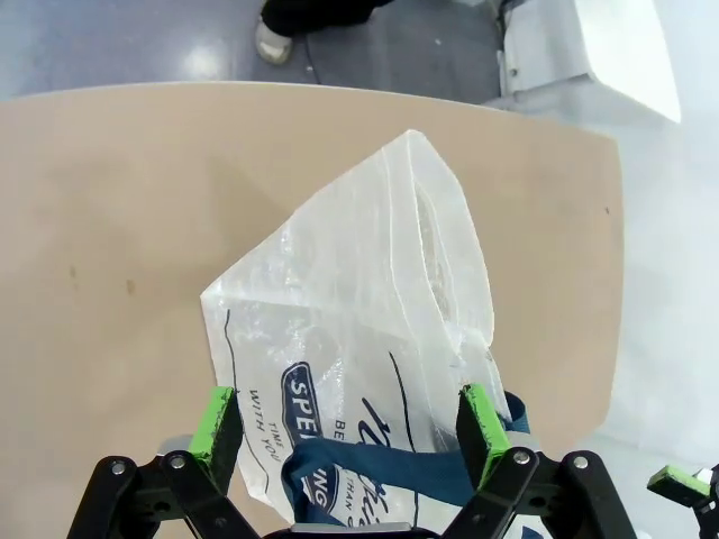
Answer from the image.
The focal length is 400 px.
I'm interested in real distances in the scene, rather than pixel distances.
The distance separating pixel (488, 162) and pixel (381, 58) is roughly 114.8 centimeters.
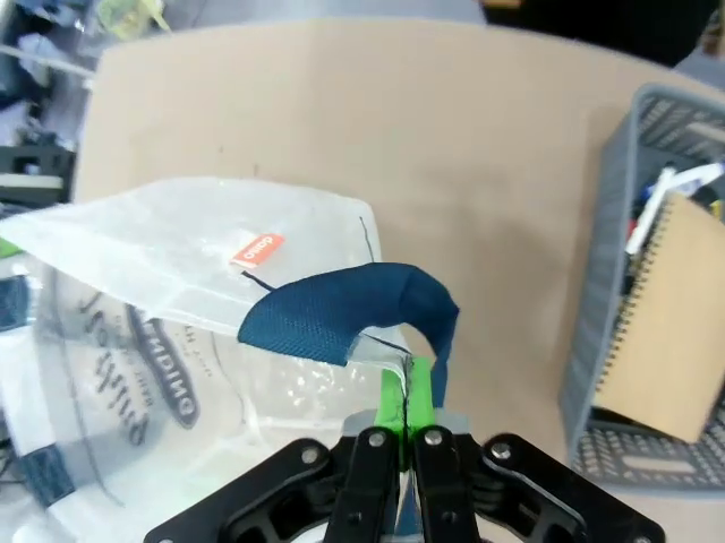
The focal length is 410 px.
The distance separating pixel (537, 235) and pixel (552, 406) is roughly 12.6 centimeters.
